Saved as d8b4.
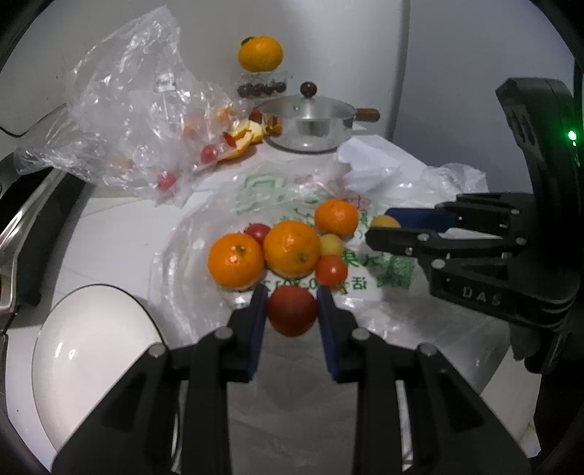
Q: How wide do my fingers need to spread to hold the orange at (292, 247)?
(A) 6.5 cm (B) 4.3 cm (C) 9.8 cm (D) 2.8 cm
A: B
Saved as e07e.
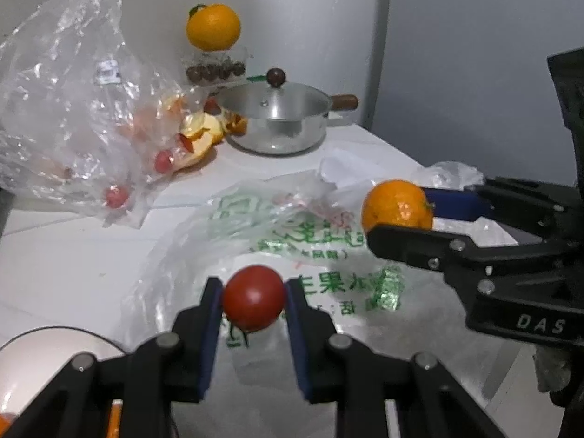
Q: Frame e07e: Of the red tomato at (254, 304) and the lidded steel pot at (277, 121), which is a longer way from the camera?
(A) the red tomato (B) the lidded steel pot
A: B
